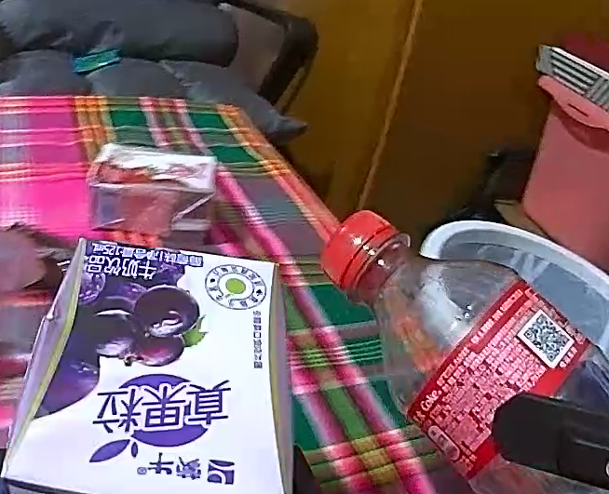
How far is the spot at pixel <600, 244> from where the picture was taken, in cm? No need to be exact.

Close to 70cm.

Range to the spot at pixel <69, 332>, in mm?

107mm, roughly.

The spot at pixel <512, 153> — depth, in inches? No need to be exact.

Approximately 31in.

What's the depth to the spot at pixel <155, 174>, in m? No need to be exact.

It's 0.32m away.

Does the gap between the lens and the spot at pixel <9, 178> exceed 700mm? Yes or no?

no

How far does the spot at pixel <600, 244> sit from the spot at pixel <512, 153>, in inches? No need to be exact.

Around 7in, point to point.

